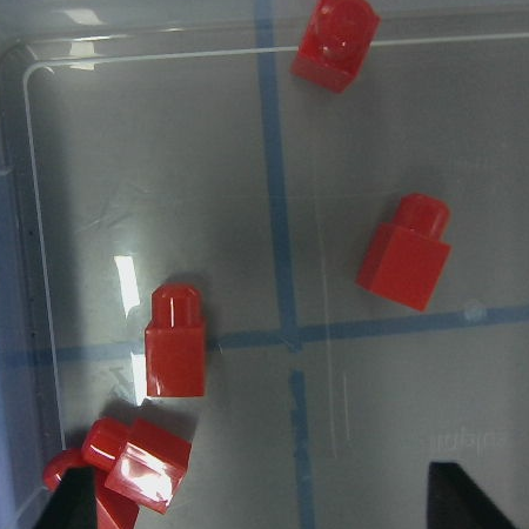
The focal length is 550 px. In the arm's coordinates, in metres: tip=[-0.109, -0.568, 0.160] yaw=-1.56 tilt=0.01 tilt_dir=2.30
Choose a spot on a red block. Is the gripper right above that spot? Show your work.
Red block: pixel (342, 26)
Where the gripper would land: (240, 345)
Gap right in the image ~ 0.049 m
Gap up in the image ~ 0.162 m
Image right, in the arm's axes = (cos(yaw), sin(yaw)) = (cos(-1.56), sin(-1.56)) = (0.011, -1.000)
Image up, in the arm's axes = (-sin(yaw), cos(yaw)) = (1.000, 0.011)
Move = gap right * image right + gap up * image up = 0.049 * (0.011, -1.000) + 0.162 * (1.000, 0.011) = (0.163, -0.047) m
Goal = tip + move = (-0.109, -0.568) + (0.163, -0.047) = (0.054, -0.615) m
Length of the move = sqrt(0.163**2 + (-0.047)**2) = 0.170 m
Lined up (within 0.02 m)? 0.170 >= 0.02, so no
